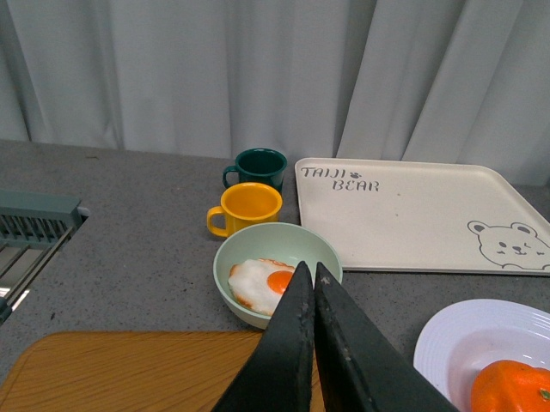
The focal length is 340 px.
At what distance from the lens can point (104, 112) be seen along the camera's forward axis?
0.617 meters

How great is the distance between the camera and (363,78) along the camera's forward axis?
0.529 meters

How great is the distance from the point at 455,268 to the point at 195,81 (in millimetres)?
474

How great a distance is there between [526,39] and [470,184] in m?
0.235

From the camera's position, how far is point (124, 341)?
323mm

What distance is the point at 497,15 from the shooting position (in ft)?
1.555

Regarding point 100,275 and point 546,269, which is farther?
point 546,269

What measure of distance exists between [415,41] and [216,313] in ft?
1.554

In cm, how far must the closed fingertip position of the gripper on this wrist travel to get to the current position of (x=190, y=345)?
26.1

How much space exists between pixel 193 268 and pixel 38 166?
1.280 ft

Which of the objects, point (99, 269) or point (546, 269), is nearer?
point (99, 269)

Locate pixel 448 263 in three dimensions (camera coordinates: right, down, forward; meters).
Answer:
(0.230, 0.070, 0.452)

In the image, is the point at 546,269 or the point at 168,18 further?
the point at 168,18

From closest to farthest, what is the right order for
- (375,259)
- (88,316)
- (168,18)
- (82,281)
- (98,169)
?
(88,316) → (82,281) → (375,259) → (168,18) → (98,169)

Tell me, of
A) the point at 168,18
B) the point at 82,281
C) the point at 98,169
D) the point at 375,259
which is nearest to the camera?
the point at 82,281

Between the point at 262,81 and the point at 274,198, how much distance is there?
8.86 inches

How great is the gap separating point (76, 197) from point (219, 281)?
0.315 metres

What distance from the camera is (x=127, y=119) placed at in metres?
0.612

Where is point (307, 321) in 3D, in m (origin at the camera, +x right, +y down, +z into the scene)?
(0.007, 0.024, 0.074)

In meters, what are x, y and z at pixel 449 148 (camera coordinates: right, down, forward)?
(0.314, -0.112, 0.611)

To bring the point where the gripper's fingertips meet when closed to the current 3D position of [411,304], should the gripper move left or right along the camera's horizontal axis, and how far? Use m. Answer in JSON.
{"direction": "right", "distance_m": 0.149}

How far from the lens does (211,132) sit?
612 millimetres

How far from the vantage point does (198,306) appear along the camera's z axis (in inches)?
14.70

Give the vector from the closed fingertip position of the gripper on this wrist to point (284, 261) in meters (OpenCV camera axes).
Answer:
(0.002, 0.042, 0.310)

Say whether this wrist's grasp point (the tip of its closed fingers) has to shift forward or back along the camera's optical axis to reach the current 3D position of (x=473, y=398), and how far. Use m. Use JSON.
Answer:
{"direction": "forward", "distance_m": 0.188}

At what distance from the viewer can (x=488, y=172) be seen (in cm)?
62.9

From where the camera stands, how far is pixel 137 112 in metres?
0.601
